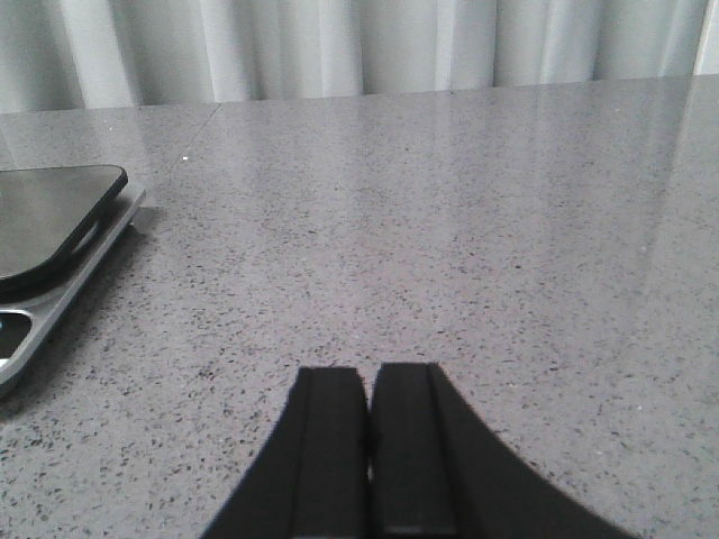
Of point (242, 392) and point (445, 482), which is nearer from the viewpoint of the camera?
point (445, 482)

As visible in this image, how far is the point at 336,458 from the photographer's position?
0.08 meters

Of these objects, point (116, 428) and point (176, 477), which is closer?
point (176, 477)

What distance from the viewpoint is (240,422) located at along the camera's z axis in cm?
21.1

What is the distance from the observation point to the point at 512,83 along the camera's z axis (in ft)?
2.25

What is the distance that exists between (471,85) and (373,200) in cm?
35.4

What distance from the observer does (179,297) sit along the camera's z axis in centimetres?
29.2

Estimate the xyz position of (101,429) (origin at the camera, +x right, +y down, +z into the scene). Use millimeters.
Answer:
(-97, 66, 212)

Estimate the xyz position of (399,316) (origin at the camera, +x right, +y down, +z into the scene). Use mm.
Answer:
(21, 29, 267)

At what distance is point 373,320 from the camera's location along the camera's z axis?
0.27m

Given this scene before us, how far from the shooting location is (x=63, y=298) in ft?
0.84

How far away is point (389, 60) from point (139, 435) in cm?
56.5

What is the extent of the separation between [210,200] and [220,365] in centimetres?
19.1

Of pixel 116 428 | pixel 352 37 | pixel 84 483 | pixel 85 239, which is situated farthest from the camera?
pixel 352 37

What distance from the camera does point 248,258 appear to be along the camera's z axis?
32.5 cm

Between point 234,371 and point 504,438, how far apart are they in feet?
0.37

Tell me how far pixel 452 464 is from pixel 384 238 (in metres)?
0.27

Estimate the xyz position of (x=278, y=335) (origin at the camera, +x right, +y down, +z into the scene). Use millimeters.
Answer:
(-36, 37, 258)

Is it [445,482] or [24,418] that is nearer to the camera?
[445,482]

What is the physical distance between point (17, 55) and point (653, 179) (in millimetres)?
676

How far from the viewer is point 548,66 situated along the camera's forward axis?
0.67 meters

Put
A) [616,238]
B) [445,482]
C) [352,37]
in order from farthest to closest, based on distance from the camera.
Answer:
1. [352,37]
2. [616,238]
3. [445,482]

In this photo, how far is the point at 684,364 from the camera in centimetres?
22.9
